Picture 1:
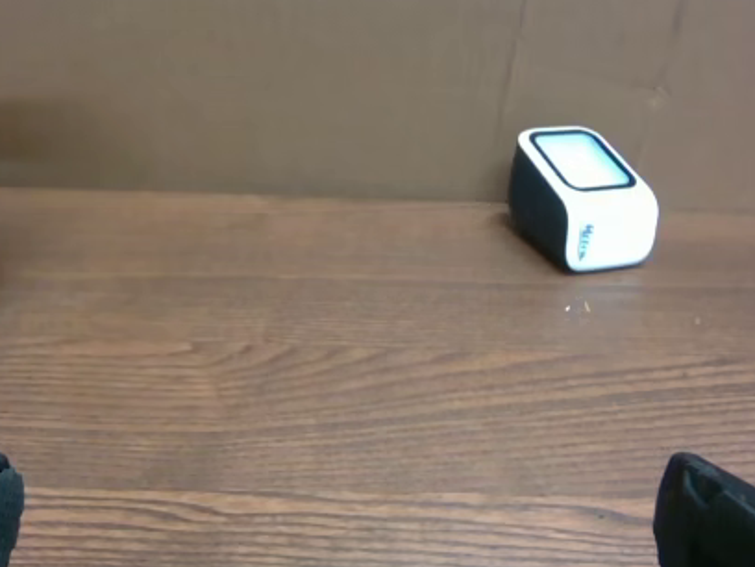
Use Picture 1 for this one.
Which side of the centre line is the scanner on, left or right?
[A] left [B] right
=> [B] right
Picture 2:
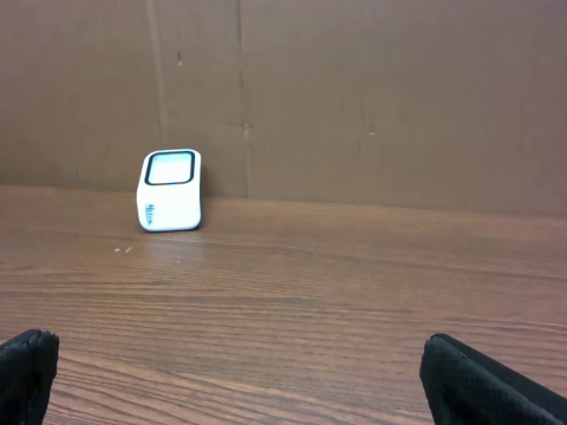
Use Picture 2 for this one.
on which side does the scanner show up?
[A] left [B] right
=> [A] left
